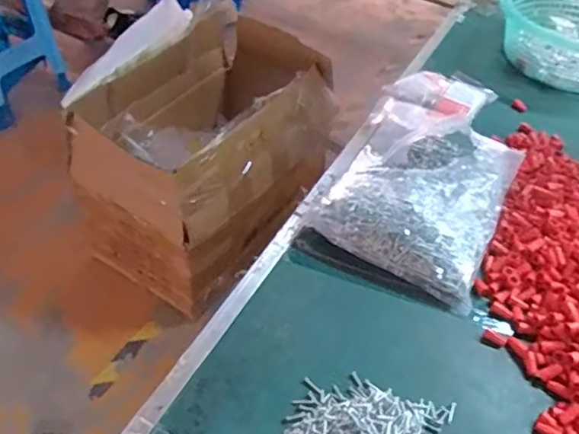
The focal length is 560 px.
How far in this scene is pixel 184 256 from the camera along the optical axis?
1266mm

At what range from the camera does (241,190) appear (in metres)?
1.285

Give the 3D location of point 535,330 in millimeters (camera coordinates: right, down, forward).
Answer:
(254, 117, 575)

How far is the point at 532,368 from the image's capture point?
55.5 centimetres

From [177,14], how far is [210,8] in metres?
0.102

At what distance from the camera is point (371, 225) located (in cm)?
62.6

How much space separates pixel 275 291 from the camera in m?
0.612

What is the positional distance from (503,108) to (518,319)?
414 mm

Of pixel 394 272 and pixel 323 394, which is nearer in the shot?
pixel 323 394

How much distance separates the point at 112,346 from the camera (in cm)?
136.4

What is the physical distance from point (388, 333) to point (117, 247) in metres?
1.027

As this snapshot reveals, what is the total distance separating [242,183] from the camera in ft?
4.194

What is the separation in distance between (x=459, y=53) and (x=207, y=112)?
0.929 m

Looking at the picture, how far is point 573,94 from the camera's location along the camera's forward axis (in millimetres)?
924

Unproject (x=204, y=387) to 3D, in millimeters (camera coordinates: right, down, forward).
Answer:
(-80, 161, 524)

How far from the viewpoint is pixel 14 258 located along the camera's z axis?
5.052ft

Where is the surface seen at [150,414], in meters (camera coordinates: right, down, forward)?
(-0.125, 0.177, 0.500)

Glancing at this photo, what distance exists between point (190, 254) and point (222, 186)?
173mm

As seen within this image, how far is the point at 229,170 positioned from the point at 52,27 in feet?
4.026

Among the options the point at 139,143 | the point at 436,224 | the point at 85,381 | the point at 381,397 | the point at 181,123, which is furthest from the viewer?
the point at 181,123

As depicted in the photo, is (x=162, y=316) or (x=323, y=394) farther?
(x=162, y=316)

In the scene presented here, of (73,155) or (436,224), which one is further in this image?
(73,155)

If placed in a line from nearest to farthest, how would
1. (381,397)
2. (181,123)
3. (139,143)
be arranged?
(381,397)
(139,143)
(181,123)
